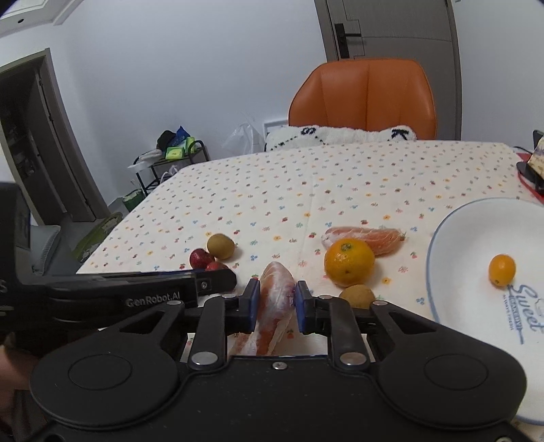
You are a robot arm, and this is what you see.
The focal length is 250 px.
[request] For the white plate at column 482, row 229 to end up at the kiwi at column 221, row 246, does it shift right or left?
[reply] Left
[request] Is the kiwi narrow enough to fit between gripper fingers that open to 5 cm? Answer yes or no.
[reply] Yes
